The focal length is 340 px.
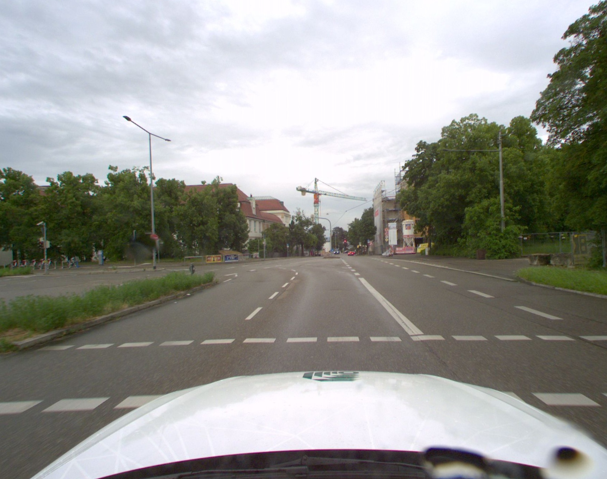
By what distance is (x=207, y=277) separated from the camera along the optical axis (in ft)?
50.9

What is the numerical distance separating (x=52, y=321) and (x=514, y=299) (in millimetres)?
10865

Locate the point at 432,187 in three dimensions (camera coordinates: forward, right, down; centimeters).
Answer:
(3588, 1397, -545)

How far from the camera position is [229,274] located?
20905mm

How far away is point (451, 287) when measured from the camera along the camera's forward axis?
11862 millimetres

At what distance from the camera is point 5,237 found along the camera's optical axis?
164 feet

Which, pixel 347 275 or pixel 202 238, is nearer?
pixel 347 275

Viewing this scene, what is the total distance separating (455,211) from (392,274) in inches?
784

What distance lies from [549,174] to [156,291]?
16920mm

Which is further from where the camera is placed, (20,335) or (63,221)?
(63,221)

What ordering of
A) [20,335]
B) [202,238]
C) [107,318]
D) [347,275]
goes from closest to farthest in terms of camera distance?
[20,335]
[107,318]
[347,275]
[202,238]

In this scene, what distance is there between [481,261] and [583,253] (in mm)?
7609

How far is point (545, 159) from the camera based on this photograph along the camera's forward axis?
33.4 m

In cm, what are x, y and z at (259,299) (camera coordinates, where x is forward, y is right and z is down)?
(1033, -128, 177)

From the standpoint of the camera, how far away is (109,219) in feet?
150

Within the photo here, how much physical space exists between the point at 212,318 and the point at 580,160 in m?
17.2

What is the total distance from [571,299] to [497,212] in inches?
874

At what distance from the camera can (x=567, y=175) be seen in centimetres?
1483

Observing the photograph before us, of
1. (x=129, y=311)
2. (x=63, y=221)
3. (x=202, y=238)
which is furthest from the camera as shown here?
(x=63, y=221)

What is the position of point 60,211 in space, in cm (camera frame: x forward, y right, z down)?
(5514, -3692, -423)

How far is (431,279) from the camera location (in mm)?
14940

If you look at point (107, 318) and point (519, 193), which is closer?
point (107, 318)

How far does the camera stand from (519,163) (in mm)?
31474
